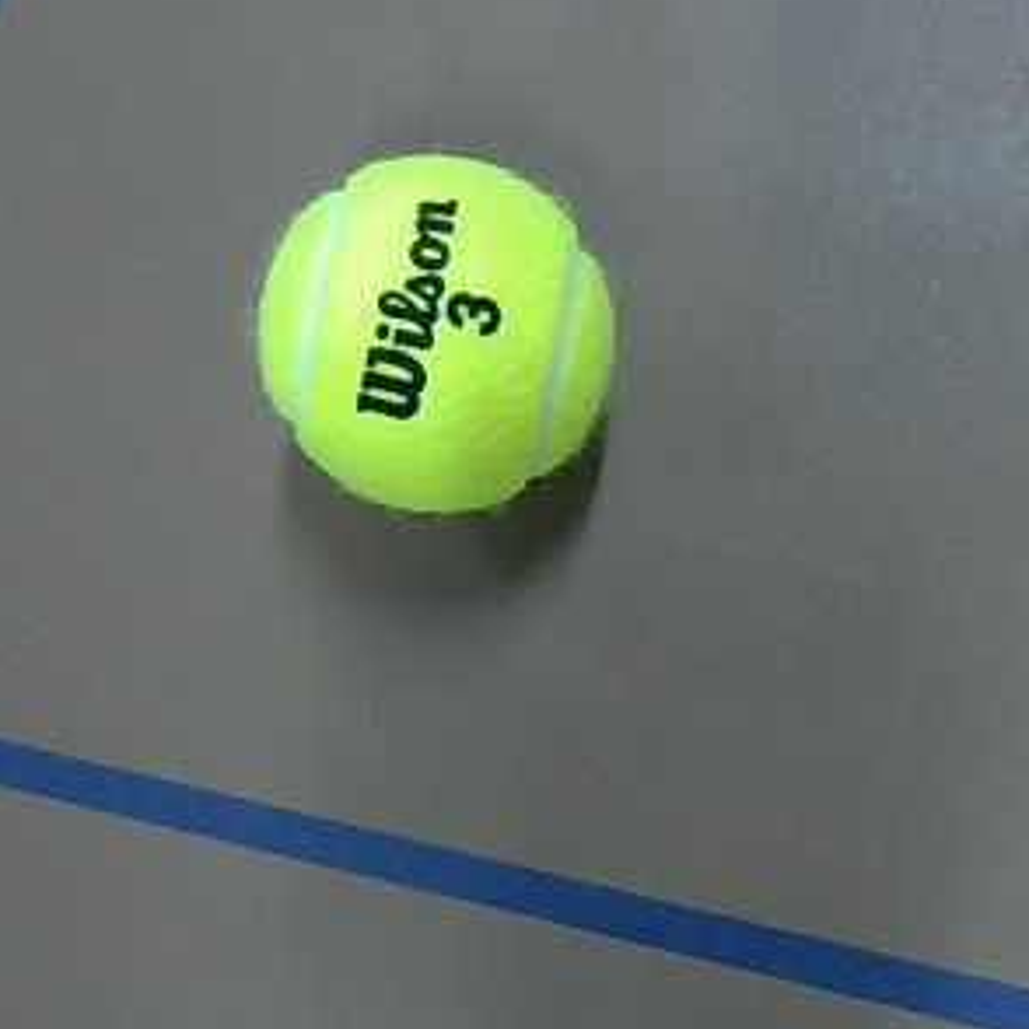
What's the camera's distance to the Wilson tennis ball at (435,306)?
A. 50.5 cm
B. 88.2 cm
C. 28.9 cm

C

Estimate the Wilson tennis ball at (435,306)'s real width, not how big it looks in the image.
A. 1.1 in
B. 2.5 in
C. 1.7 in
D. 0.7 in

B

